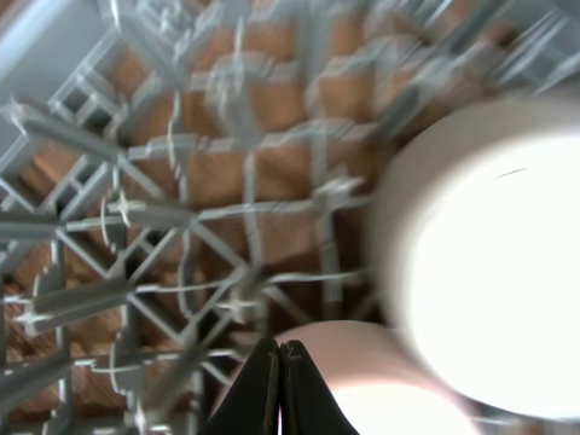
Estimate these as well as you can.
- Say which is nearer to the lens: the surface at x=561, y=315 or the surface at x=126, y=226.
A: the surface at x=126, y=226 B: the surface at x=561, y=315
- B
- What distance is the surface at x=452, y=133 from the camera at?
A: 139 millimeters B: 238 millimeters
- A
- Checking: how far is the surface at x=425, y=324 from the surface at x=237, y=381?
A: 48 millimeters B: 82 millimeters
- B
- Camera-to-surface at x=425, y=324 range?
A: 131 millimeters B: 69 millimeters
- A
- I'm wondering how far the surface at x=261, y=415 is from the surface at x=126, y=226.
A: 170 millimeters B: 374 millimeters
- A
